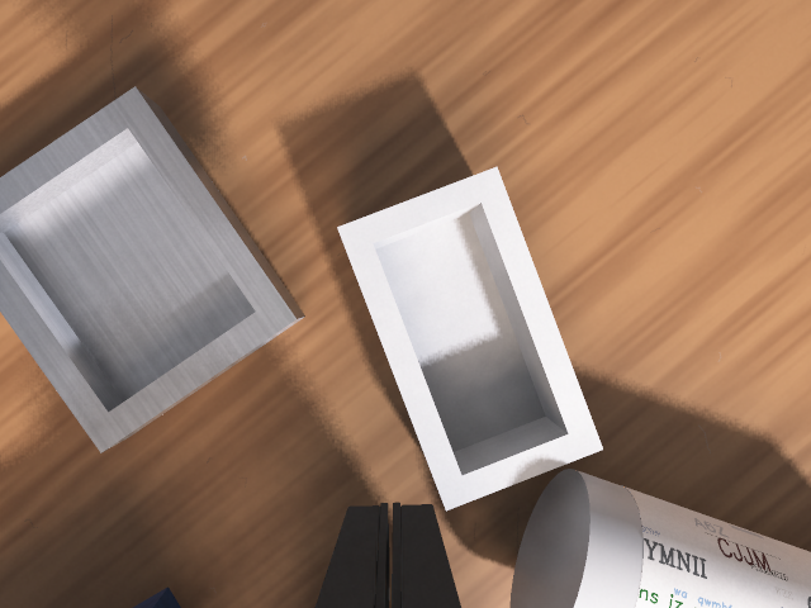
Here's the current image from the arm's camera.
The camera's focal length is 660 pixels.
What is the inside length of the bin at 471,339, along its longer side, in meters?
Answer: 0.070
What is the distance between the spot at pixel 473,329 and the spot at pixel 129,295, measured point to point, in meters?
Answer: 0.109
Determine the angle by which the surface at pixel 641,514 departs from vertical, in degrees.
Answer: 27
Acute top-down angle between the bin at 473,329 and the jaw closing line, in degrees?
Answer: 70
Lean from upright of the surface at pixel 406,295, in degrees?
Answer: 90
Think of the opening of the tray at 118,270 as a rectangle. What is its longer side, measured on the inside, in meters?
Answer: 0.065
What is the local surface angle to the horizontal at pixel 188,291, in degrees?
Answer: 0
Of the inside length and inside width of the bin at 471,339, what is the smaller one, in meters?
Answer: 0.032
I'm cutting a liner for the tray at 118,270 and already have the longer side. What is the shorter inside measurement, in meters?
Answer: 0.053
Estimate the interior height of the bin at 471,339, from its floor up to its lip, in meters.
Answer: 0.026
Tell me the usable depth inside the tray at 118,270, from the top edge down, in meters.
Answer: 0.013
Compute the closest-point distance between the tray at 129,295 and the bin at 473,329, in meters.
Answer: 0.021
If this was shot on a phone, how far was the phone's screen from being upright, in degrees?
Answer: 88
